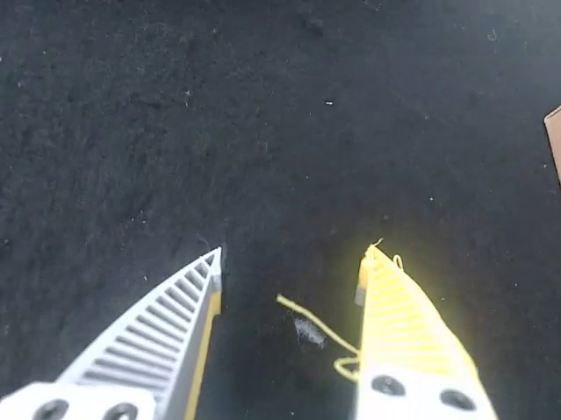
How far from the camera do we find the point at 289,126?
7.81 inches

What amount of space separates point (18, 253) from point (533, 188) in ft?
0.85

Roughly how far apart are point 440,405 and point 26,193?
15.4 cm

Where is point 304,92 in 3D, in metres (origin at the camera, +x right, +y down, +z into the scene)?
(0.012, -0.062, 0.209)

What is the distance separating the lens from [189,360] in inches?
3.67

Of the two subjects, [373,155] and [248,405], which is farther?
[373,155]

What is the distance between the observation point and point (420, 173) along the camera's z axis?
0.700 ft

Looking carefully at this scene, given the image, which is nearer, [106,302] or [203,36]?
[106,302]

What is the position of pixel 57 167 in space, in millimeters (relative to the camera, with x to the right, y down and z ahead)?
(-89, -17, 158)

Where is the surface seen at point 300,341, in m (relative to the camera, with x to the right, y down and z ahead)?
(0.008, 0.055, 0.167)

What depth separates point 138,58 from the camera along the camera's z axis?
0.612 ft

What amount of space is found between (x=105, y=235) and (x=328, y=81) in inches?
5.43

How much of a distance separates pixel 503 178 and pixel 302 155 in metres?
0.12

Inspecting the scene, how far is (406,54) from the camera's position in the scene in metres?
0.24

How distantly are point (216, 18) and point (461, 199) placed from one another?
0.16 m

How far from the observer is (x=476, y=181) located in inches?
8.76

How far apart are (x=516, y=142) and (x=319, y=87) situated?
0.13 metres

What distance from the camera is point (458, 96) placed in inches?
9.49

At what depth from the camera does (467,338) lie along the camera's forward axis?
0.19 meters

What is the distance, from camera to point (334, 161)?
20.0cm

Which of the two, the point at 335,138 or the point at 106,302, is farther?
the point at 335,138
